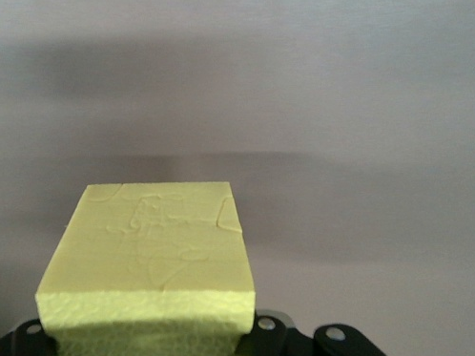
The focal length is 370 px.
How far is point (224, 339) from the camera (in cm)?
10.2
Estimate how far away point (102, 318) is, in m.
0.099
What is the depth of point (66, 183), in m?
0.228
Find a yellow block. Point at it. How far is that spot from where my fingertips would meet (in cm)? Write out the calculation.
Where the fingertips would meet: pixel (160, 286), depth ≈ 16.4 cm
Yellow block: pixel (145, 296), depth ≈ 9.6 cm
Forward = object depth - fingertip depth = 9.6 - 16.4 = -6.8 cm
Right of the fingertips ≈ 0.1 cm
Down from the fingertips ≈ -2.2 cm
Distance = sqrt(forward^2 + right^2 + down^2) = sqrt((-6.8)^2 + 0.1^2 + (-2.2)^2) = 7.1 cm
